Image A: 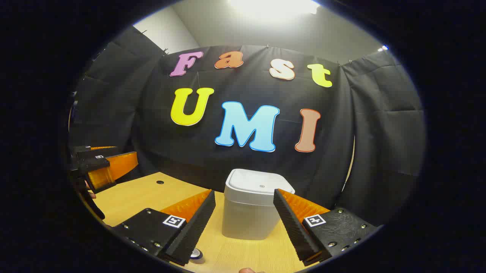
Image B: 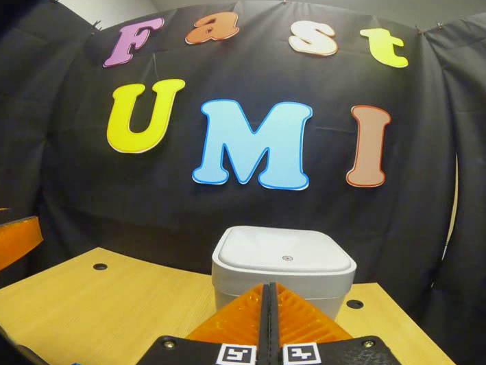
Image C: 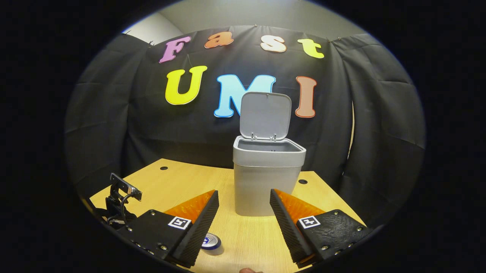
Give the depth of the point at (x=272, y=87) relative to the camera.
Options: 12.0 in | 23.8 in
23.8 in
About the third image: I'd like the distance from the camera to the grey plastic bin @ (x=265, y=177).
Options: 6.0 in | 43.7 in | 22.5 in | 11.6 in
11.6 in
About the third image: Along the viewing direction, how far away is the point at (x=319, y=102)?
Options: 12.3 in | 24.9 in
24.9 in
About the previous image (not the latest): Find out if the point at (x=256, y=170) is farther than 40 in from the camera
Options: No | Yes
No
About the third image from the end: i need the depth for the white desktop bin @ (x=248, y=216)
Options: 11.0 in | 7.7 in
11.0 in
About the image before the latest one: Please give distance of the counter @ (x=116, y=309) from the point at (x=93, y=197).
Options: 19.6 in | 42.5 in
19.6 in
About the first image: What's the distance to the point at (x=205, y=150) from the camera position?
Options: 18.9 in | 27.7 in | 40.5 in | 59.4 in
27.7 in
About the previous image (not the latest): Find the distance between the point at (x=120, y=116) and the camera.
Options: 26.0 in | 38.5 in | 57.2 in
26.0 in
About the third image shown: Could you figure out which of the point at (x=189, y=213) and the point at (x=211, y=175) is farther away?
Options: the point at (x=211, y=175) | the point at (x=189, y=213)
the point at (x=211, y=175)
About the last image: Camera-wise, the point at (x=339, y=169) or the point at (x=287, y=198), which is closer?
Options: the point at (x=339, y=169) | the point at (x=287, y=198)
the point at (x=287, y=198)
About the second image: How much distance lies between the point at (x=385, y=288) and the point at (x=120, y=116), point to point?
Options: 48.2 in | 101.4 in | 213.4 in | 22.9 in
48.2 in
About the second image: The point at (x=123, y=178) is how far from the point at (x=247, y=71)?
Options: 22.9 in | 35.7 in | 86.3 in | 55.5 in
22.9 in
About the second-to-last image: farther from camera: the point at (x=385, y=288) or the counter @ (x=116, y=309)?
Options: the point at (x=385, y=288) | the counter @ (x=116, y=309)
the point at (x=385, y=288)
